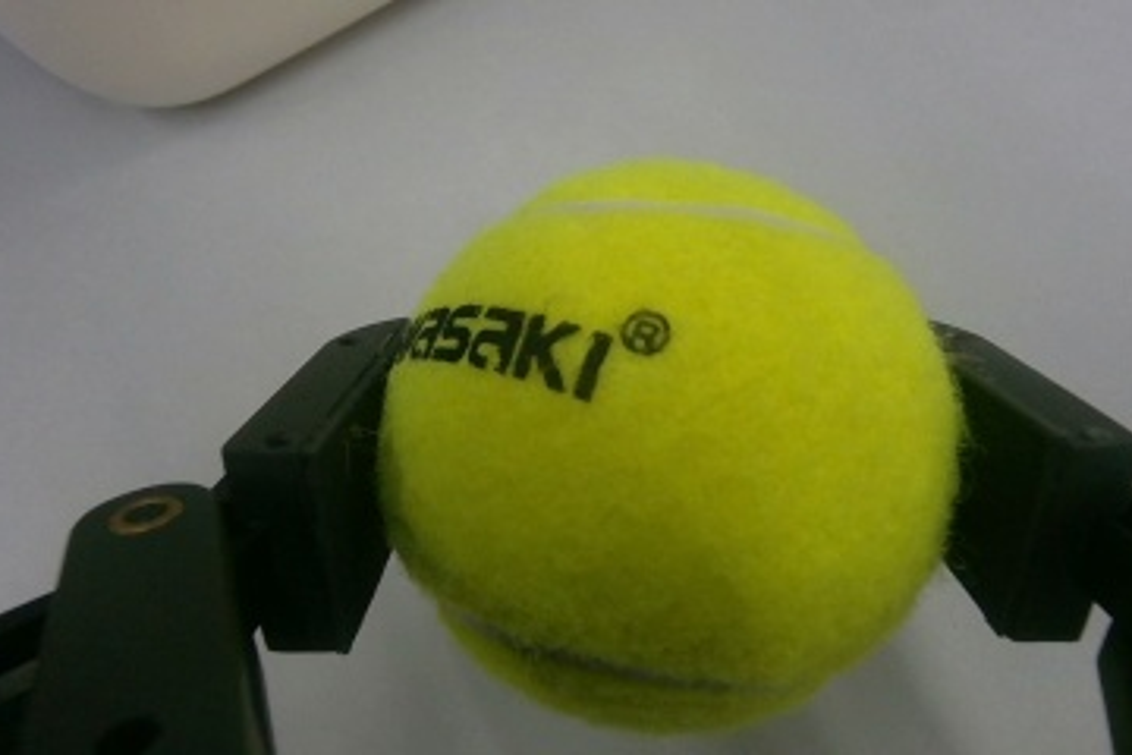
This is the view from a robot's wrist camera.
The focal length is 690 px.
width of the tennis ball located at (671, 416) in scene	6.5 cm.
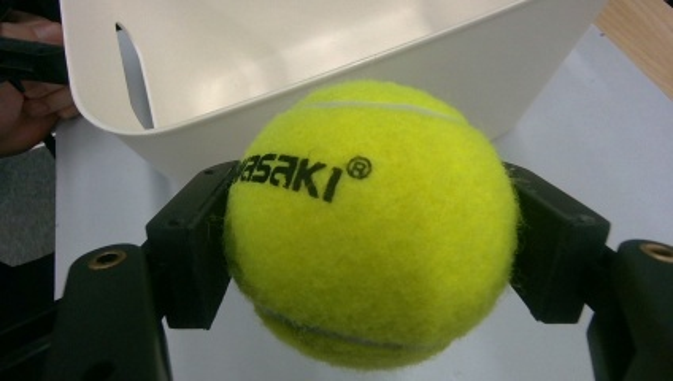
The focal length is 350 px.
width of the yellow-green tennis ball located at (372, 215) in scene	6.5 cm.
